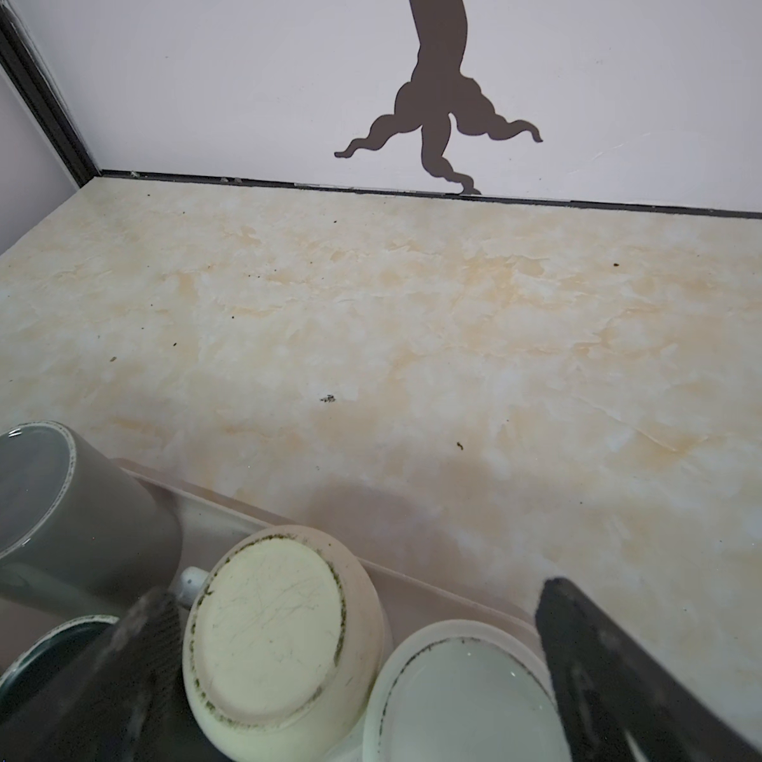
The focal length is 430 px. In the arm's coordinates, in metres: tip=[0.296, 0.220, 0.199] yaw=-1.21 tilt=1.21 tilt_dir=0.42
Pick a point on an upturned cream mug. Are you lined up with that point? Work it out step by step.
Upturned cream mug: at (274, 633)
Spot straight below the gripper: (394, 681)
Offset right in the picture ≈ -0.047 m
Offset up in the picture ≈ 0.016 m
Picture right, in the arm's axes = (cos(yaw), sin(yaw)) = (cos(-1.21), sin(-1.21)) = (0.353, -0.936)
Picture up, in the arm's axes = (-sin(yaw), cos(yaw)) = (0.936, 0.353)
Move = offset right · picture right + offset up · picture up = -0.047 · (0.353, -0.936) + 0.016 · (0.936, 0.353) = (-0.002, 0.050) m
Target = tip + move = (0.296, 0.220) + (-0.002, 0.050) = (0.294, 0.270) m
Length of the move = √((-0.002)² + 0.050²) = 0.050 m
Lined up (within 0.02 m)? 0.050 ≥ 0.02, so no
